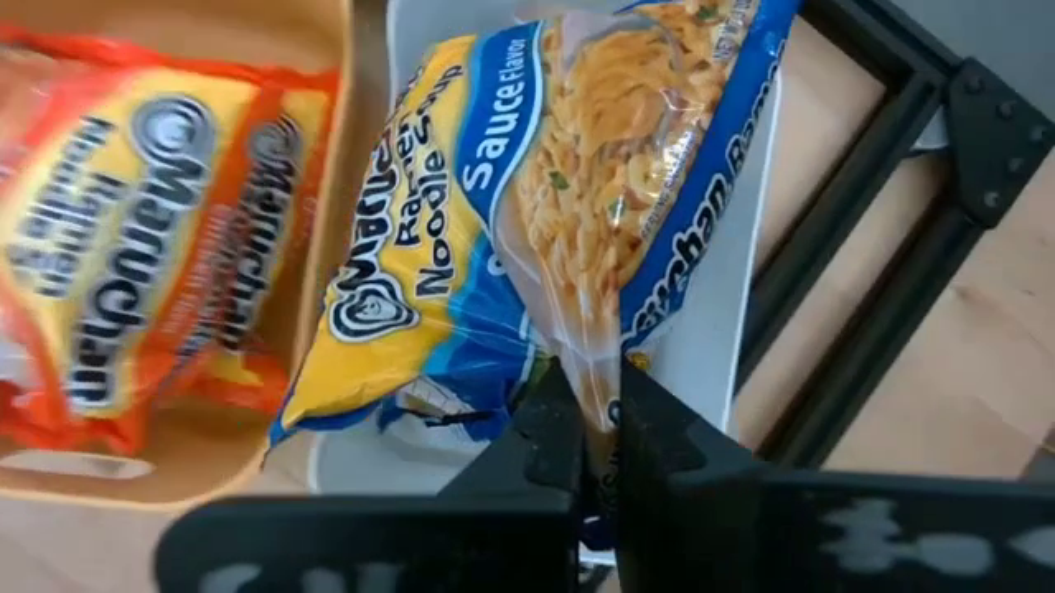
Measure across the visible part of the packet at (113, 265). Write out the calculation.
Physical size ≈ 12.6 cm
Opposite edges: (90, 441), (142, 50)
Size in pixels = √((142 − 90)² + (441 − 50)²) = 394 px
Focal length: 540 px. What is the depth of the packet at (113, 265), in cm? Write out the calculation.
Distance from the camera = focal length × physical size / size in pixels = 540 × 12.6 / 394 = 17.3 cm
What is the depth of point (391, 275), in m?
0.11
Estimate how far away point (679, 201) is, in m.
0.09
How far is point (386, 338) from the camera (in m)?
0.11
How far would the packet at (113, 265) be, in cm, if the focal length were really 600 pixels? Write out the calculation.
Distance from the camera = focal length × physical size / size in pixels = 600 × 12.6 / 394 = 19.2 cm
